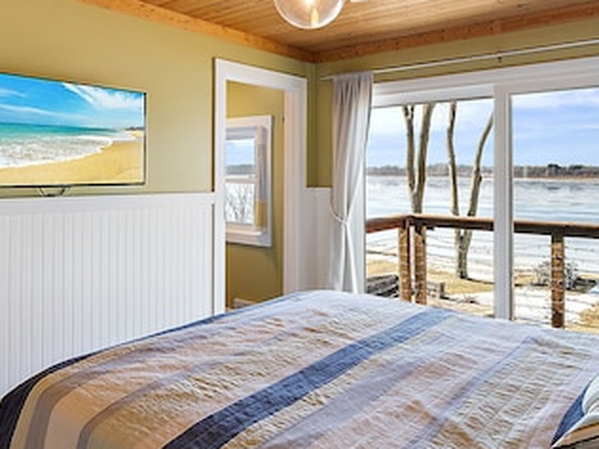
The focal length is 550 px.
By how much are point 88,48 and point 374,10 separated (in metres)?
1.68

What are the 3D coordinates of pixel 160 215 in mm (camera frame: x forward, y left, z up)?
(3416, 855, 73)

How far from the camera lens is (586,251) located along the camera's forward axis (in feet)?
11.4

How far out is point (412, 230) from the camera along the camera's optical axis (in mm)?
4424

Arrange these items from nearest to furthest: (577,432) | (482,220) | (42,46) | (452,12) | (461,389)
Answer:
(577,432)
(461,389)
(42,46)
(452,12)
(482,220)

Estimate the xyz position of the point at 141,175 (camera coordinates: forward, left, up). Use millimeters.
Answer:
(3179, 911, 296)

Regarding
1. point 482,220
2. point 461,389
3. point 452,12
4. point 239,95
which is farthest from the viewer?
point 239,95

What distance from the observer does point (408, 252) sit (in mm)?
4505

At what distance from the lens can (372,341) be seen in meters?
2.02

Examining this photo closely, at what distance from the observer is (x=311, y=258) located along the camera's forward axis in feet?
15.1

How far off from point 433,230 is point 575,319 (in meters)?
1.14

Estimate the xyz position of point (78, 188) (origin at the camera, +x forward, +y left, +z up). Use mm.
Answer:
(2980, 1187, 206)

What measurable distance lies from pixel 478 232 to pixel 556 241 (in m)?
0.54

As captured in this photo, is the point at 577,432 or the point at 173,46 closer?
the point at 577,432

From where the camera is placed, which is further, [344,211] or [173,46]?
[344,211]

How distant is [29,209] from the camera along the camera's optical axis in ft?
9.10

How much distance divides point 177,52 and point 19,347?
1.90 metres

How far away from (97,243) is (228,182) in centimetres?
229

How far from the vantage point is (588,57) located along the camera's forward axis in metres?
3.15

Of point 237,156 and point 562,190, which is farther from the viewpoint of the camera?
point 237,156

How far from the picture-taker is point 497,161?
3.63 metres

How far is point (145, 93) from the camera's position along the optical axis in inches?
125

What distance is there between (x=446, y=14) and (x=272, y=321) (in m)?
2.27
